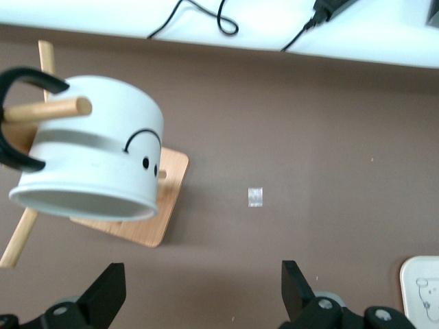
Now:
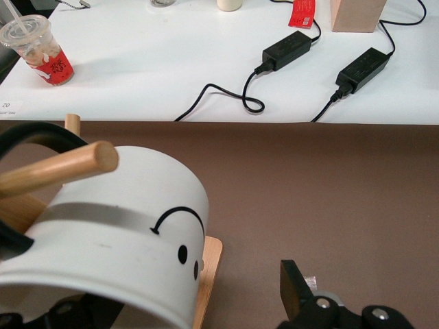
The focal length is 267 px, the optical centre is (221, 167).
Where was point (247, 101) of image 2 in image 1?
[221, 22]
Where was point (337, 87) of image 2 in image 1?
[313, 13]
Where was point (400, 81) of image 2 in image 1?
[375, 12]
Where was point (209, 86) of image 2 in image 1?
[184, 0]
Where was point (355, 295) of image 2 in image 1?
[290, 202]
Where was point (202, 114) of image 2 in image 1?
[174, 33]
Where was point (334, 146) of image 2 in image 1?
[298, 76]
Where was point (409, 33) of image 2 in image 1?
out of view
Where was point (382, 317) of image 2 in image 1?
on the gripper
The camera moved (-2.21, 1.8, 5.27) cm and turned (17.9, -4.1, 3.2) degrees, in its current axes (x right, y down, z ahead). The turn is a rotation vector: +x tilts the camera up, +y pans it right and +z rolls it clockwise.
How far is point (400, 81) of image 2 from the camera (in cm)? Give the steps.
Same point in image 1: (375, 12)
Lens distortion: small
Without the rotation = (375, 12) rotated by (-17.9, 4.1, -3.2) degrees = (374, 97)
Parallax in x = 374 - 400 = -26 px
Pixels from centre = 374 - 221 = 153 px
Depth = (focal length * move right - pixels from centre * move ahead) / parallax = (267 * (-2.21) - 153 * 5.27) / (-26) = (-590.07 - 806.31) / (-26) = -1396.38 / (-26) = 53.7 cm
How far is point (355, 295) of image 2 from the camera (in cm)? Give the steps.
Same point in image 1: (290, 202)
Lens distortion: small
Without the rotation = (290, 202) rotated by (-17.9, 4.1, -3.2) degrees = (323, 290)
Parallax in x = 323 - 355 = -32 px
Pixels from centre = 323 - 221 = 102 px
Depth = (focal length * move right - pixels from centre * move ahead) / parallax = (267 * (-2.21) - 102 * 5.27) / (-32) = (-590.07 - 537.54) / (-32) = -1127.61 / (-32) = 35.2 cm
